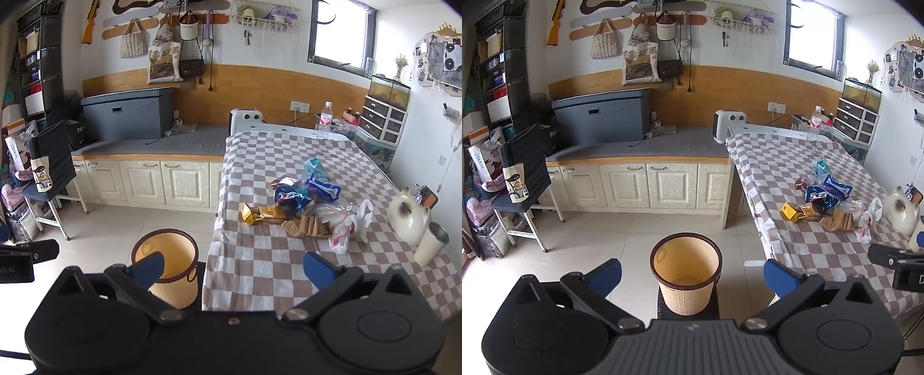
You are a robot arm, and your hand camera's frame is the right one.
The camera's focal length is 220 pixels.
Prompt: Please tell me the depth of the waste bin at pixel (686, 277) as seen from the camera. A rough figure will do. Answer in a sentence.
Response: The distance between the lens and the waste bin at pixel (686, 277) is 94 centimeters.

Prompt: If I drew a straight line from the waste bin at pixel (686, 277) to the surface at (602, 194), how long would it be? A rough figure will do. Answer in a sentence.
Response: The surface at (602, 194) lies at a distance from the waste bin at pixel (686, 277) of about 98 centimeters.

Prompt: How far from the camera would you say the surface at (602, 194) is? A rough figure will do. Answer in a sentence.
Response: Relative to the camera, the surface at (602, 194) sits at a depth of 153 centimeters.

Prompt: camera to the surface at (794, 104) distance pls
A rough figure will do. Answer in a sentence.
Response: Measured from the camera, the surface at (794, 104) is 160 centimeters away.

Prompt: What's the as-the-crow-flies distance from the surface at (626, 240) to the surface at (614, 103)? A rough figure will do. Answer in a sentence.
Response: The 3D distance between the surface at (626, 240) and the surface at (614, 103) comes to 96 centimeters.

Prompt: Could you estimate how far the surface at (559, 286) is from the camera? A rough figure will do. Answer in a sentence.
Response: From where the picture was taken, the surface at (559, 286) is about 8 centimeters away.

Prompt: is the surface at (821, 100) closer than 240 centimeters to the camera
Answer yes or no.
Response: Yes

